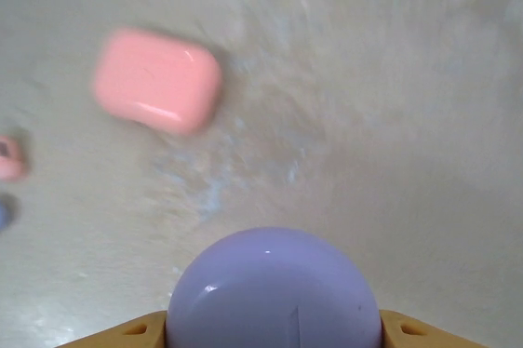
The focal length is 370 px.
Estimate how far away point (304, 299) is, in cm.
7.6
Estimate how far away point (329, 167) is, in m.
0.184
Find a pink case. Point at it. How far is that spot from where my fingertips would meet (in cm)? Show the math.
Where the fingertips would meet: pixel (275, 330), depth ~ 9.4 cm
Pink case: pixel (155, 80), depth ~ 17.2 cm
Ahead = object depth - fingertip depth = 17.2 - 9.4 = 7.8 cm
Right of the fingertips ~ -5.5 cm
Down from the fingertips ~ -9.0 cm
Distance = sqrt(ahead**2 + right**2 + down**2) = sqrt(7.8**2 + (-5.5)**2 + (-9.0)**2) = 13.1 cm
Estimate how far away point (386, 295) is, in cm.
17.4
